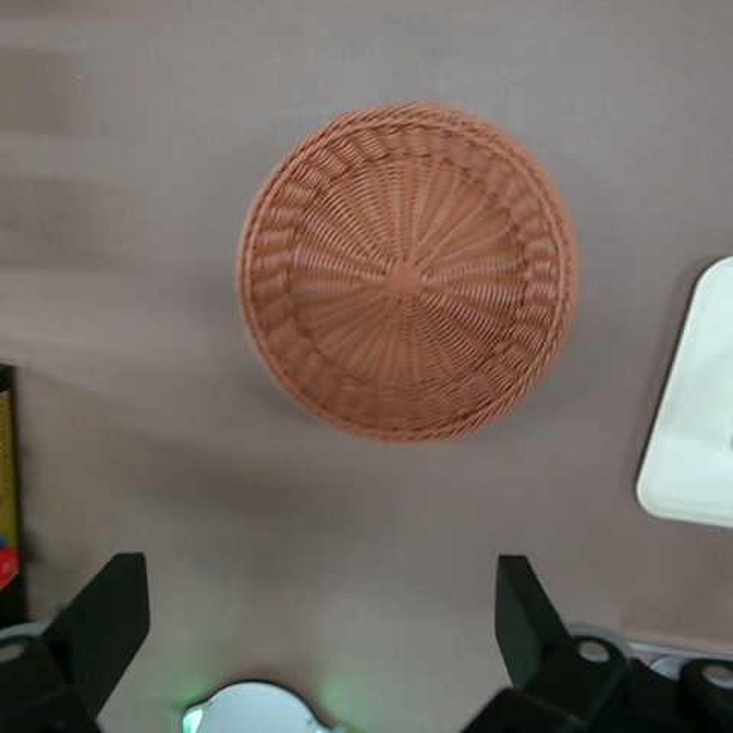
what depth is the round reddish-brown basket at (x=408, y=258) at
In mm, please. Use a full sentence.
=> The depth of the round reddish-brown basket at (x=408, y=258) is 546 mm.
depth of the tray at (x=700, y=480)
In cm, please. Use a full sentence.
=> From the viewpoint of this photo, the tray at (x=700, y=480) is 59.8 cm away.
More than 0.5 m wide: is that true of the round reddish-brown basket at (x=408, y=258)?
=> no
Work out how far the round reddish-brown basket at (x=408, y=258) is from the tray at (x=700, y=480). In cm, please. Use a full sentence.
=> A string stretched from the round reddish-brown basket at (x=408, y=258) to the tray at (x=700, y=480) would measure 37.2 cm.
